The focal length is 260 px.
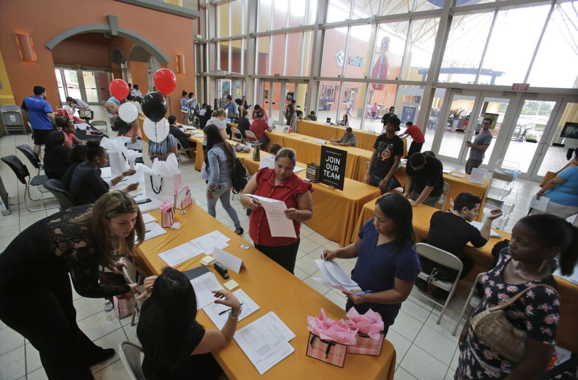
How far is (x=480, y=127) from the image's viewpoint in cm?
824

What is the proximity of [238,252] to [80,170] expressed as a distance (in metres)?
1.84

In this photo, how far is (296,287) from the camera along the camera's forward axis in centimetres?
184

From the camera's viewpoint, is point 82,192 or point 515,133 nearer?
point 82,192

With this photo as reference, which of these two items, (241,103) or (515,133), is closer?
(515,133)

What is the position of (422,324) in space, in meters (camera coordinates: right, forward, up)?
(1.35, 2.64, -1.37)

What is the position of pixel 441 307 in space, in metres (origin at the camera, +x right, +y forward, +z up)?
(1.68, 2.87, -1.30)

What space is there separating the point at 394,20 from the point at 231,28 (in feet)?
32.5

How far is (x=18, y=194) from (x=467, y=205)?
22.6 feet

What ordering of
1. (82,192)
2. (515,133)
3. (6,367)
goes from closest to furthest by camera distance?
1. (6,367)
2. (82,192)
3. (515,133)

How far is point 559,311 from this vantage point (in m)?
1.05

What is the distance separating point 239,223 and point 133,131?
11.0ft

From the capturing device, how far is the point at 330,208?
3908mm

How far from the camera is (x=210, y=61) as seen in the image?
53.9 ft

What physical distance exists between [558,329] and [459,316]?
79 cm

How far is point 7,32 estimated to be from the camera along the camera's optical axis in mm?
8242

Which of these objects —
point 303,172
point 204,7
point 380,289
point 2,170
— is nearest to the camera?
point 380,289

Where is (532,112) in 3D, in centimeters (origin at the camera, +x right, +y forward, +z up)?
(693, 740, 220)

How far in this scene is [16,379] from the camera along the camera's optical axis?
1885mm

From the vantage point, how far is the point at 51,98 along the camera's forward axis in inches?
367

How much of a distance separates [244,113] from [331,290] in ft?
19.8

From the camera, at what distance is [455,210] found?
2711 mm

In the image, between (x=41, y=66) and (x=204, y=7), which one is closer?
(x=41, y=66)
